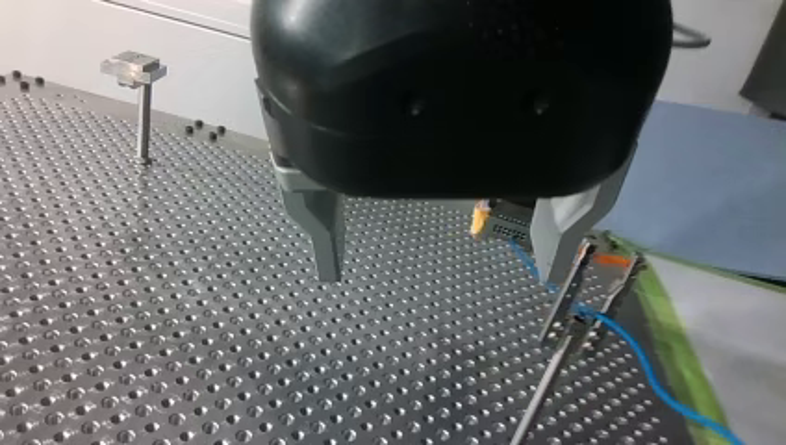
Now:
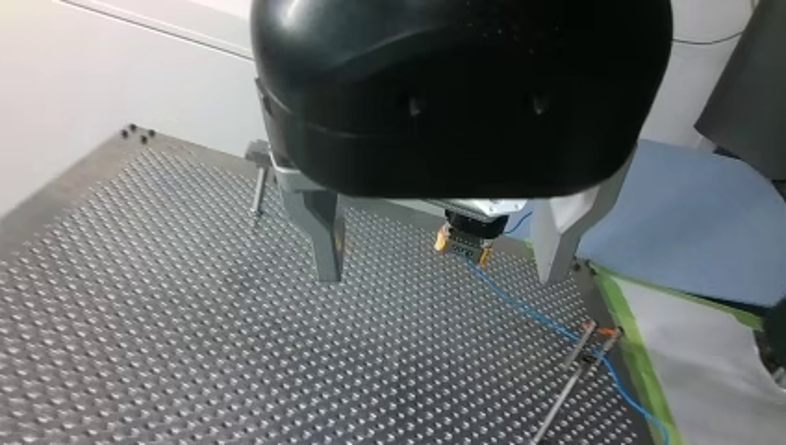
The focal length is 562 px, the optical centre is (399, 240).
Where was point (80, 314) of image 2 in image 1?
out of view
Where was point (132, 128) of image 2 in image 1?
[16, 75]
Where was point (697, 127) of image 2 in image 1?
[744, 93]
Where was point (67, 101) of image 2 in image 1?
hidden
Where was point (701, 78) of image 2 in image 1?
[743, 35]
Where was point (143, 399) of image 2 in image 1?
out of view
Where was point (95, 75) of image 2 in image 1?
[37, 55]
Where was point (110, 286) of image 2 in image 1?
out of view
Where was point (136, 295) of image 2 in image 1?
out of view
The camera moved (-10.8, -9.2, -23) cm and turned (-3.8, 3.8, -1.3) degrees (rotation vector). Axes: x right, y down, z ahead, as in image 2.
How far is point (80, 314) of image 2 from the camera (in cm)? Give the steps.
Match in image 1: out of view, so can't triangulate
Depth: about 56.4 cm
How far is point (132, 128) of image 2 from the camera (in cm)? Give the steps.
Match in image 1: (16, 75)
Lens distortion: small
With the camera's turn undone = (16, 75) rotated by (3.8, -3.8, 1.3) degrees = (-47, 14)
Shift in x = -47 - 132 = -179 px
Pixels from centre = -47 - 399 = -446 px
Depth = (focal length * move right - pixels from centre * move ahead) / shift = (562 * (-10.8) - (-446) * (-23)) / (-179) = (-6069.6 - 10258) / (-179) = -16327.6 / (-179) = 91.2 cm
